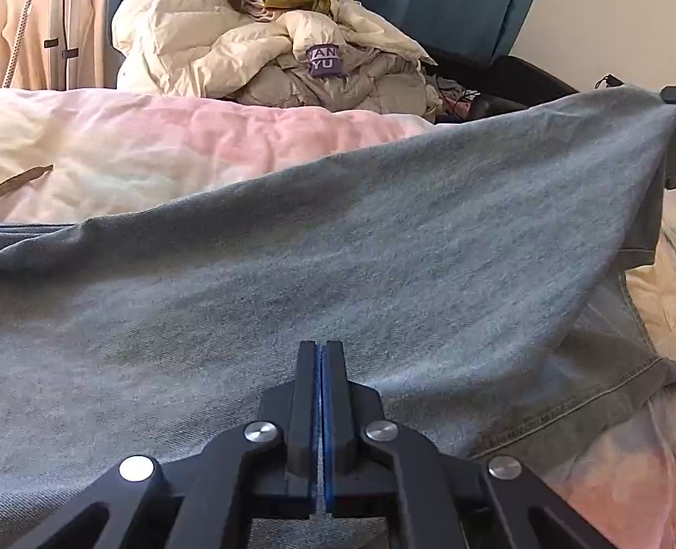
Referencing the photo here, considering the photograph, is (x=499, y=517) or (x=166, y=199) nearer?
(x=499, y=517)

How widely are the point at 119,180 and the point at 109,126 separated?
82mm

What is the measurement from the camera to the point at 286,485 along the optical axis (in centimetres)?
7.1

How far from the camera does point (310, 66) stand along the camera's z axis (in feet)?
2.797

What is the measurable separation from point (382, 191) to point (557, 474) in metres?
0.234

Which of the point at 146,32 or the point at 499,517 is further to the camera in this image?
the point at 146,32

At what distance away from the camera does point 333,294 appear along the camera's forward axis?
0.683ft

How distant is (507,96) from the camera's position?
1540 millimetres

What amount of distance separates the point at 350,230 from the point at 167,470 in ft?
0.594

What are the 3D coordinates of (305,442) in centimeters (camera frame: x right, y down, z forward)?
(-0.7, 3.6, 8.0)

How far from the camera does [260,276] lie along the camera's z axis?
0.209 meters

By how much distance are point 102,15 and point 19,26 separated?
13.31 inches

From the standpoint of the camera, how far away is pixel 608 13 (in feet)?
3.573

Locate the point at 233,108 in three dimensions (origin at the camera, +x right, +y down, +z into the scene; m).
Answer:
(-0.122, -0.195, 0.427)

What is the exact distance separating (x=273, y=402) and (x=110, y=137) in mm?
327

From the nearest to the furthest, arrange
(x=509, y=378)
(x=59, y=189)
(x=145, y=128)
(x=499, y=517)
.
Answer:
(x=499, y=517) < (x=509, y=378) < (x=59, y=189) < (x=145, y=128)

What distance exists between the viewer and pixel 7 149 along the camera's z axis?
24.1cm

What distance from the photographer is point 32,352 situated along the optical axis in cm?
15.6

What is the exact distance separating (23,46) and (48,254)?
125.1 cm

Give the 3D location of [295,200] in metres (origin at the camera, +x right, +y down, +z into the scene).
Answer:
(-0.025, -0.044, 0.232)

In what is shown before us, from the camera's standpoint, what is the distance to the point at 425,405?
0.542ft

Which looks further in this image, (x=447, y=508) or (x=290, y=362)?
(x=290, y=362)

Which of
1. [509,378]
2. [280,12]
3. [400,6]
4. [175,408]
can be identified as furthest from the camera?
[400,6]
